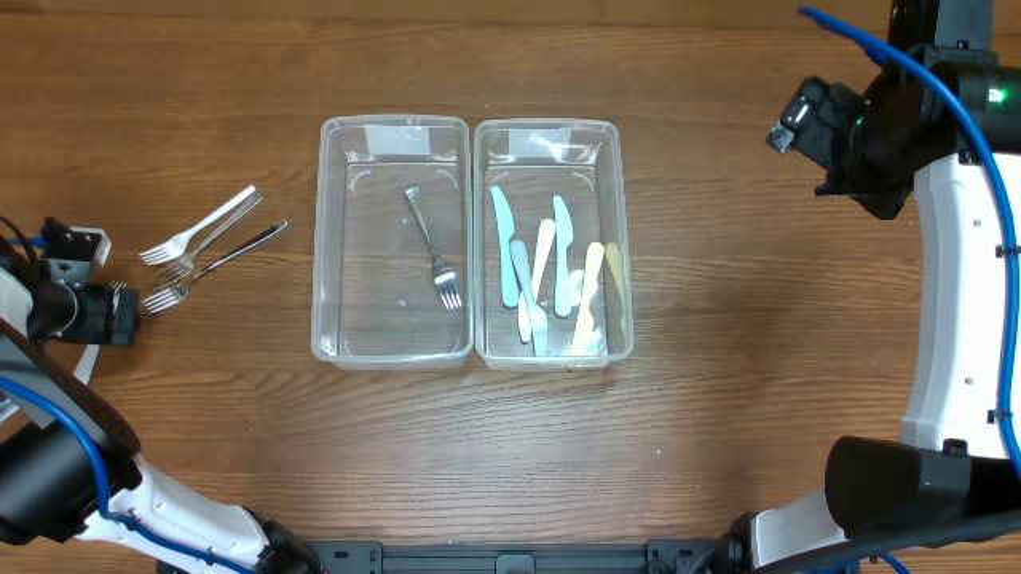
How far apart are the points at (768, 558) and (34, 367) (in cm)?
60.6
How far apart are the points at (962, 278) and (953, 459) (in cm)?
10.6
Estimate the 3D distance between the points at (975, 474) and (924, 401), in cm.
7.7
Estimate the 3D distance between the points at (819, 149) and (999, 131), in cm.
18.8
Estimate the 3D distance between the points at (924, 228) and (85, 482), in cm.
57.1
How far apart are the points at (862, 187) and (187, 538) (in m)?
0.627
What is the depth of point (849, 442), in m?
0.497
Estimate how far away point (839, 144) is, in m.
0.599
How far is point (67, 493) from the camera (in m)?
0.473
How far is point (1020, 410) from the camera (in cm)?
41.6
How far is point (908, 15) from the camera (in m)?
0.519
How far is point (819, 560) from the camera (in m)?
0.602
